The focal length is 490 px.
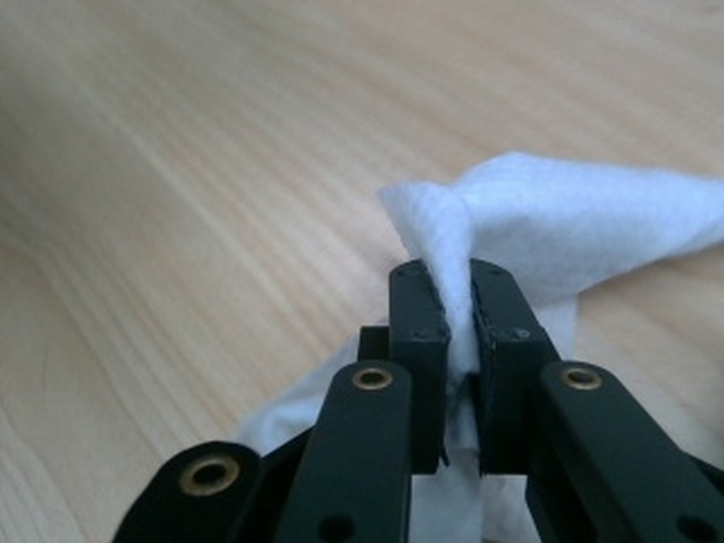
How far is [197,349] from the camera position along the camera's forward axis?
0.124m

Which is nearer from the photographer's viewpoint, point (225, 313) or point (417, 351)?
point (417, 351)

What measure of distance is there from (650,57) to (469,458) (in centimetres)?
14.0

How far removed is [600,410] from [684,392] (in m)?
0.059

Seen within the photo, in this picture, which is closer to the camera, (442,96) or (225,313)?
(225,313)

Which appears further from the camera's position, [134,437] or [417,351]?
[134,437]

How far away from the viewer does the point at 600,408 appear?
0.197 ft

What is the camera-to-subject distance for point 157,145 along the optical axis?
0.159 metres

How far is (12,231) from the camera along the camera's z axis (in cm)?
15.1

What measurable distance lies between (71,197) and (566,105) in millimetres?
151

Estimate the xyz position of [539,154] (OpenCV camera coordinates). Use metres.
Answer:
(0.051, -0.033, 0.136)

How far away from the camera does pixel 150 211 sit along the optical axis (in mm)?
147

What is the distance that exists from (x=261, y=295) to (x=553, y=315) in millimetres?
72

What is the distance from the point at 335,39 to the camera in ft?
0.562

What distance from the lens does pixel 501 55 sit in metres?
0.157

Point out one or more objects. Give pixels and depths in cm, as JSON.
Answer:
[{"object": "wipe", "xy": [562, 234], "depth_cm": 9.5}]

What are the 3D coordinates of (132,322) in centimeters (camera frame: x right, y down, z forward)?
(-5.8, 1.3, 13.1)

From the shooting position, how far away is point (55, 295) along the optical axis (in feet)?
0.453
